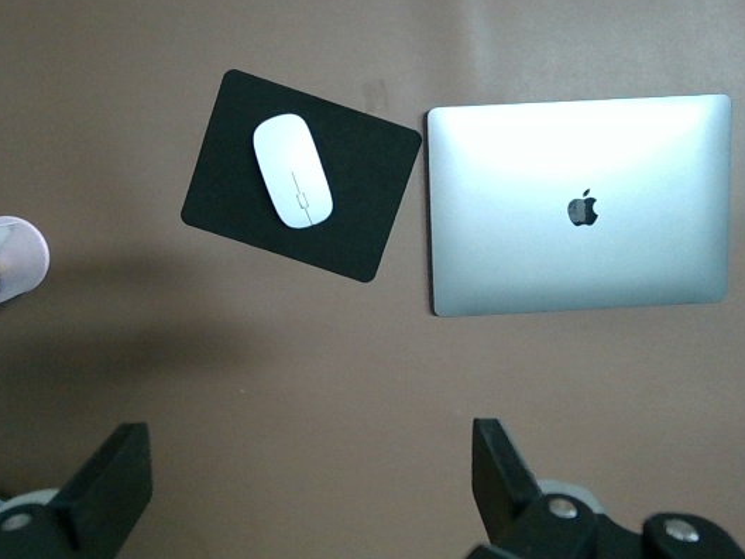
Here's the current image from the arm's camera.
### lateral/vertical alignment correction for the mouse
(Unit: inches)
1.8 to the left, then 3.6 up

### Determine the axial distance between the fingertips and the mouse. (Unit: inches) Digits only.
14.5

